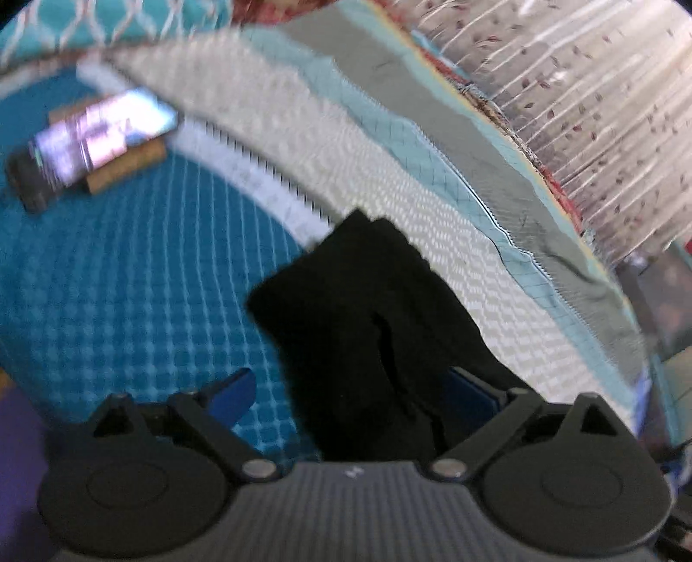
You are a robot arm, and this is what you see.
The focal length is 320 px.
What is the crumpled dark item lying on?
It is lying on a blue, grey and white bedspread.
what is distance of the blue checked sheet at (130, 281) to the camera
15.2 cm.
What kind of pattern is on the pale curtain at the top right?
Small scattered leaf-like or floral shapes
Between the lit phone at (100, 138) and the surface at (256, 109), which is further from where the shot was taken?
The surface at (256, 109).
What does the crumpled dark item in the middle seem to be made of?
Soft fabric
